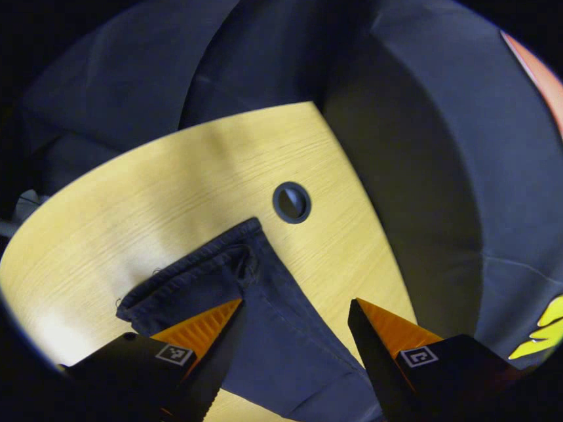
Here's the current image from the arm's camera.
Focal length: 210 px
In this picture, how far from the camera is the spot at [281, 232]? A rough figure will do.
around 24 cm
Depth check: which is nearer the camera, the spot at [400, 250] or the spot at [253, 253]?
the spot at [253, 253]
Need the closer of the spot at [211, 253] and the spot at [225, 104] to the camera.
the spot at [211, 253]
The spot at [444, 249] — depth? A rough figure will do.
around 24 cm
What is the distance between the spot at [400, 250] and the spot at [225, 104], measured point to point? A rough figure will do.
around 51 cm
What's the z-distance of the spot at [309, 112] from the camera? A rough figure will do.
around 29 cm
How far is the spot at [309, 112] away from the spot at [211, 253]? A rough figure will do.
around 26 cm
